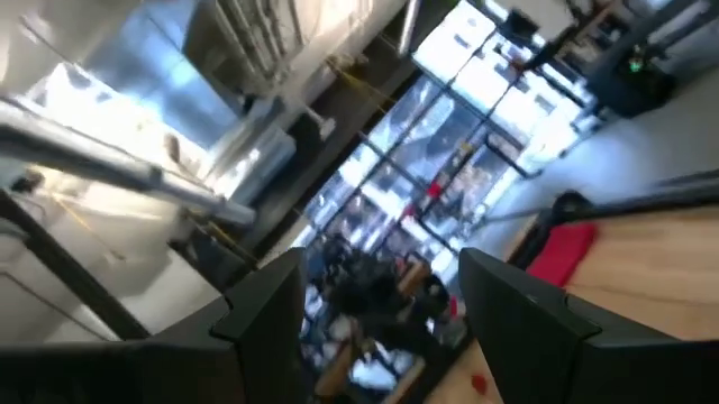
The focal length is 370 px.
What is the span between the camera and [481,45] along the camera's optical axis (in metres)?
4.10

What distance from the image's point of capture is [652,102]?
299.2 centimetres

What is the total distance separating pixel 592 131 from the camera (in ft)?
12.31

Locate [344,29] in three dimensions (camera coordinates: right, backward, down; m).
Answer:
(-0.165, -3.992, -1.874)

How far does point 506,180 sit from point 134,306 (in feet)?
12.71

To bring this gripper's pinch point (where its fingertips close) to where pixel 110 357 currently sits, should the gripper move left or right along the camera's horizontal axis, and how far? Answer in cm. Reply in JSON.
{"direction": "left", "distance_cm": 3.4}

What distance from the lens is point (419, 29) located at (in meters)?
4.26

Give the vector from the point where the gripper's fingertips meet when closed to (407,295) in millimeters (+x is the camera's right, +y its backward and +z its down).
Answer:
(68, -493, 136)

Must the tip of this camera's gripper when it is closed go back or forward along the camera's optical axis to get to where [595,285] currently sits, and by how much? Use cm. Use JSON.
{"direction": "forward", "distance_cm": 39.8}

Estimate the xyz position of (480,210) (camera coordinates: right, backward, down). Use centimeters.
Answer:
(131.5, -400.2, 9.6)

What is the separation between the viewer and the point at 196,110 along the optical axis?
2.85 metres

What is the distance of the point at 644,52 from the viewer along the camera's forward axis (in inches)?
121.85

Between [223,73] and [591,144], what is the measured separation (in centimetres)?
348.8

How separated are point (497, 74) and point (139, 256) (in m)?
4.08

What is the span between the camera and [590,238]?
59.9 centimetres

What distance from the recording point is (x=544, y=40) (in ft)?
11.99

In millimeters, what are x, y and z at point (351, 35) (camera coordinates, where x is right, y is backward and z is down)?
(-95, -4112, -1866)

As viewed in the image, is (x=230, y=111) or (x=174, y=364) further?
(x=230, y=111)

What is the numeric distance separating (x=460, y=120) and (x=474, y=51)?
0.80m

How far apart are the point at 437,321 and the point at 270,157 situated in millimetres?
3859

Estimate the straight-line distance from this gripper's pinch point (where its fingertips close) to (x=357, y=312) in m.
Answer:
0.53

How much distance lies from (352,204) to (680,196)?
3664 mm

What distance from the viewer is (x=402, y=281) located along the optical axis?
62.0 cm

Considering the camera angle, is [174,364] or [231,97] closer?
[174,364]

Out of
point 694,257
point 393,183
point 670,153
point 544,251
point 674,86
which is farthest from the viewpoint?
point 393,183

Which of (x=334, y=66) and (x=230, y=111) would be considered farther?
(x=334, y=66)

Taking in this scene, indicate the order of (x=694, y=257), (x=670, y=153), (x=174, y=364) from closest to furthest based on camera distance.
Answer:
(x=174, y=364), (x=694, y=257), (x=670, y=153)
